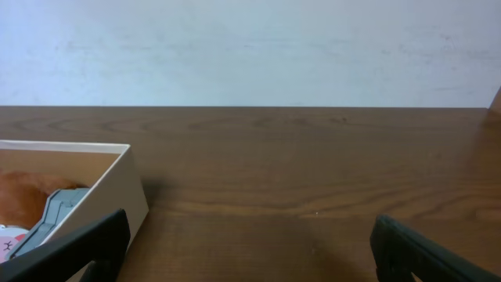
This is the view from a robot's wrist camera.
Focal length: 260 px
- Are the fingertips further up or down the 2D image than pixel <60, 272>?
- up
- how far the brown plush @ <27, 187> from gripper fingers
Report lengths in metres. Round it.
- approx. 0.26 m
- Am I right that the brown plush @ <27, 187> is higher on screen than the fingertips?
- yes
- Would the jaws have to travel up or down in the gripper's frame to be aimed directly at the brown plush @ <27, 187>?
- down
